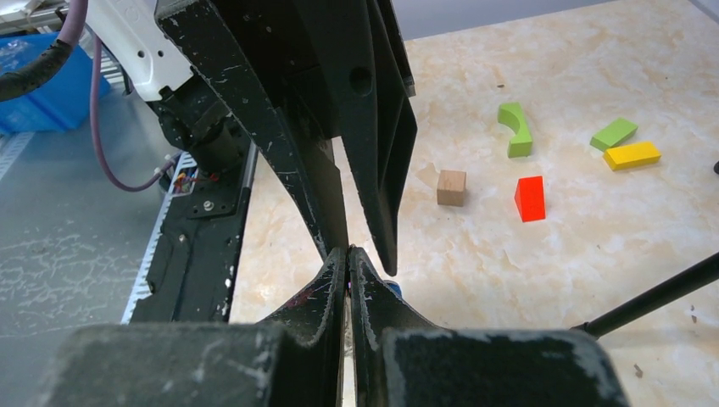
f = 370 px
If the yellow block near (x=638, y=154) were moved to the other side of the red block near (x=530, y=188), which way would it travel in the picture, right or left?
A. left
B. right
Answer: A
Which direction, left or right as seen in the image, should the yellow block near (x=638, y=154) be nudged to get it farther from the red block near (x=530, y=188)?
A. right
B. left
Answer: A
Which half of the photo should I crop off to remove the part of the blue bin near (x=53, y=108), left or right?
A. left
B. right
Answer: A
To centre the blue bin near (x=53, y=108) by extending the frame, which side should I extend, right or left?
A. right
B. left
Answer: B
